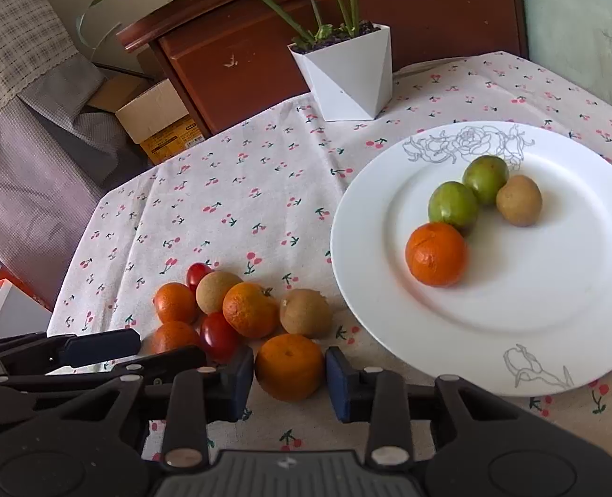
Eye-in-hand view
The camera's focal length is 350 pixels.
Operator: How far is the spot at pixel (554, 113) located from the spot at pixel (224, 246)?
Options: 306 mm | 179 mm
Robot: 306 mm
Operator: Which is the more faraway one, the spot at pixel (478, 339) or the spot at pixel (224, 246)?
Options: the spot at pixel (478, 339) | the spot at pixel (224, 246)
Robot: the spot at pixel (224, 246)
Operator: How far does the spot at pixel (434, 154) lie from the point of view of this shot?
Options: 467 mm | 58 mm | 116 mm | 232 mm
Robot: 232 mm
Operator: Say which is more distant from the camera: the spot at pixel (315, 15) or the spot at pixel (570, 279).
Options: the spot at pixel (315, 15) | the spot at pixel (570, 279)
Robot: the spot at pixel (315, 15)
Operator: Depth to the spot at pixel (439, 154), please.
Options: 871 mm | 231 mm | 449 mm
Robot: 231 mm
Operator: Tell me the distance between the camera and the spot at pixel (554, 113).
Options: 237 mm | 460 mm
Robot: 237 mm
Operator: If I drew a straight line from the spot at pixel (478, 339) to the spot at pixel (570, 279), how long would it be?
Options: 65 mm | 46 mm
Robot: 65 mm
